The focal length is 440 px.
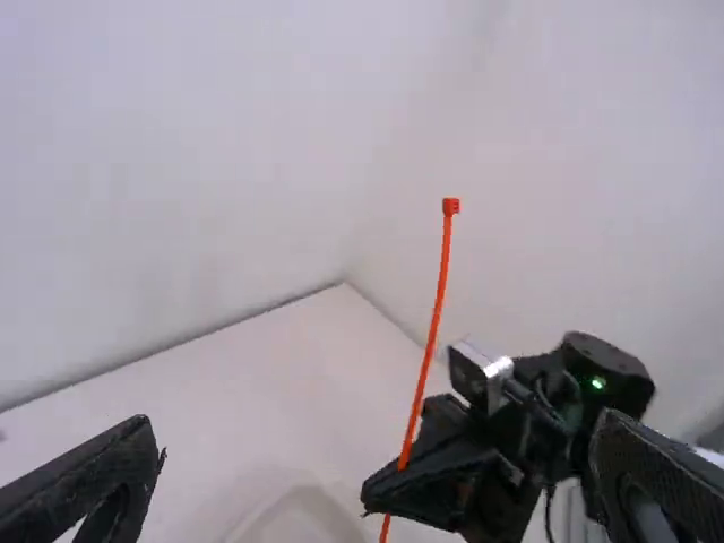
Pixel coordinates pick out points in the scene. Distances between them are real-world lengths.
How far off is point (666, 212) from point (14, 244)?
0.96 meters

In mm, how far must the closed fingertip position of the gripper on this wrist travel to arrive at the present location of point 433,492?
234

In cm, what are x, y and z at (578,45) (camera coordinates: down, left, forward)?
(-43.4, -39.0, 82.5)

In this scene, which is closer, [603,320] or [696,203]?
[696,203]

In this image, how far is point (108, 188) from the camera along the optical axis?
411 mm

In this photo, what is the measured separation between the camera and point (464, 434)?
0.981 feet

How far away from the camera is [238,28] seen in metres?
0.42

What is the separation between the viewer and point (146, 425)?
0.09 metres

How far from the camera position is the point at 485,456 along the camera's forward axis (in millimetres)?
282

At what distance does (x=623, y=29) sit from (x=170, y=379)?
3.139 feet

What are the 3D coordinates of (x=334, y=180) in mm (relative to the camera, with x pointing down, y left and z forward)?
(-162, 64, 752)

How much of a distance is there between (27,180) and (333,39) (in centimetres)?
36.1

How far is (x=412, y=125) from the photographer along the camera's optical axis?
87.1 cm

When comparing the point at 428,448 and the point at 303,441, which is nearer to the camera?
the point at 428,448

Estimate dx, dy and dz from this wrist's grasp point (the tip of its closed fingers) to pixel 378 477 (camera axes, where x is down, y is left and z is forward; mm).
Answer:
(92, -4, 180)

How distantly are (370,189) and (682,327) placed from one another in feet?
2.16

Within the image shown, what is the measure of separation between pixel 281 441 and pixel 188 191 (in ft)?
1.18

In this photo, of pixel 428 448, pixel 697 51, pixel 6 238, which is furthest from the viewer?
pixel 697 51

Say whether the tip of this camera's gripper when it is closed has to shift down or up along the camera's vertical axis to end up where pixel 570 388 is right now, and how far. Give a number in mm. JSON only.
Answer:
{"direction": "down", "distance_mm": 46}

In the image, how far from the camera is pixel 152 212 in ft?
1.56

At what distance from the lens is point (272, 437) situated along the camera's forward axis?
616 millimetres

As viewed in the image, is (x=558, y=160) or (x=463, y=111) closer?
(x=558, y=160)

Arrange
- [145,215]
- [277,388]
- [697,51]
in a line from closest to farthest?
1. [145,215]
2. [277,388]
3. [697,51]

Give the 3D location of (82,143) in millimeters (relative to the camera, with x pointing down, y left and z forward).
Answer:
(-111, 242, 364)

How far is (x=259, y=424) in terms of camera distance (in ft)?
2.03

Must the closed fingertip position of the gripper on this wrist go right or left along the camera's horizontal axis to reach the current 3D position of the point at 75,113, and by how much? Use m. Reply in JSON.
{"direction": "left", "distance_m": 0.235}

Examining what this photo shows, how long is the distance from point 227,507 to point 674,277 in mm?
844
